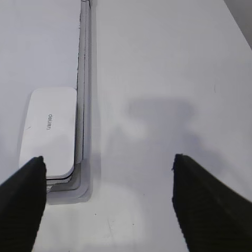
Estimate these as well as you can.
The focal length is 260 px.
<question>Relative to the gripper, how far over to the left or right is the eraser at pixel column 48, row 129? Measure in centimeters.</question>
<answer>Left by 6.9cm.</answer>
<question>how far do the fingers have to go forward to get to the eraser at pixel column 48, row 129
Measure in centimeters.</question>
<answer>Approx. 17.9cm.</answer>
